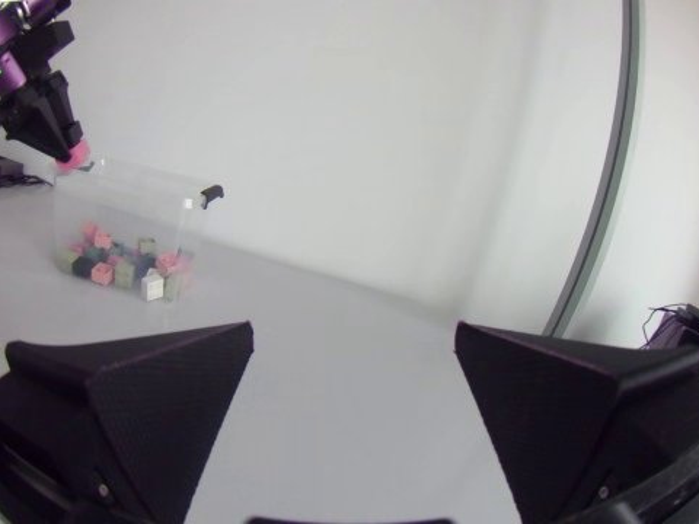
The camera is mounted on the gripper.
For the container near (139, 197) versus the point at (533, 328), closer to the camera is the container near (139, 197).
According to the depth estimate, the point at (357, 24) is 65.7 centimeters from the camera.
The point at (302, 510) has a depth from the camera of 22.5 centimeters.
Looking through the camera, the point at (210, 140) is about 73.8 centimeters away.
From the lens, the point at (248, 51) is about 67.3 centimeters away.
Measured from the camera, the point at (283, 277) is 72.2 centimeters away.
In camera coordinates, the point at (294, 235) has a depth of 81.1 centimeters.
